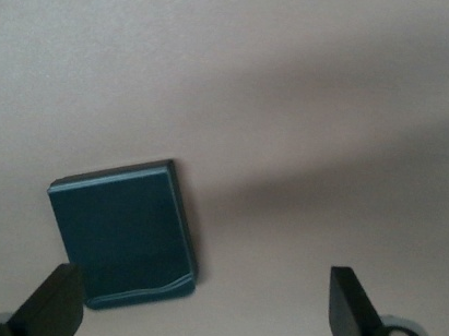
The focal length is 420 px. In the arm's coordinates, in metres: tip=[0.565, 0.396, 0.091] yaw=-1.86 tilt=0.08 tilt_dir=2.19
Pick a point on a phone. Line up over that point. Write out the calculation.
Phone: at (124, 233)
Spot straight below the gripper: (225, 195)
Error right in the image ≈ -0.058 m
Error up in the image ≈ -0.017 m
Image right, in the arm's axes = (cos(yaw), sin(yaw)) = (cos(-1.86), sin(-1.86)) = (-0.285, -0.958)
Image up, in the arm's axes = (-sin(yaw), cos(yaw)) = (0.958, -0.285)
Move = error right * image right + error up * image up = -0.058 * (-0.285, -0.958) + (-0.017) * (0.958, -0.285) = (0.000, 0.060) m
Target = tip + move = (0.565, 0.396) + (0.000, 0.060) = (0.565, 0.456) m
Length of the move = sqrt(0.000^2 + 0.060^2) = 0.060 m
Already lined up (within 0.02 m)? 0.060 >= 0.02, so no
